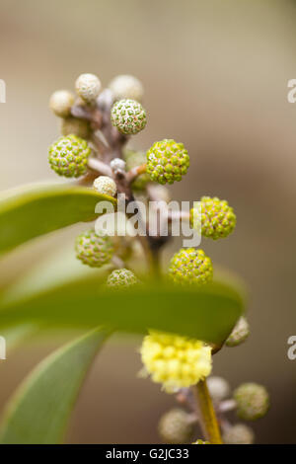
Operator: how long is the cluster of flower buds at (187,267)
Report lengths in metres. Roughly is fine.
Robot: 0.04 meters
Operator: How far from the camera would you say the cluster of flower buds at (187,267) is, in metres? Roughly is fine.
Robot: 0.08 meters
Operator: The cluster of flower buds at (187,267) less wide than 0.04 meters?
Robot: Yes
